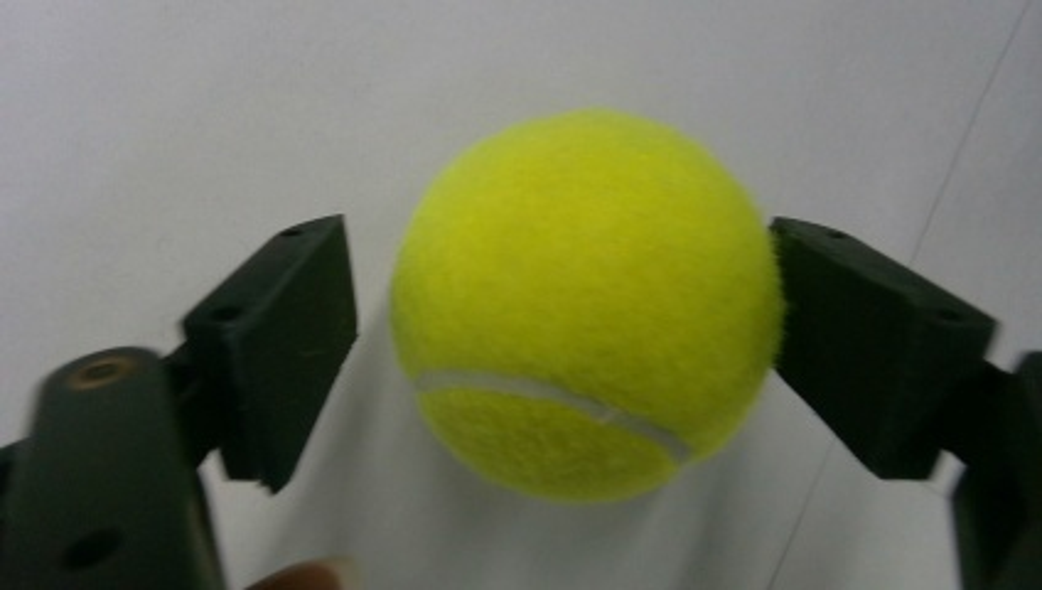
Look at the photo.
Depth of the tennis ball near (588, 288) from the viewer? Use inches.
2.5 inches

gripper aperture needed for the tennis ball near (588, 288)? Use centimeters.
5.2 centimeters

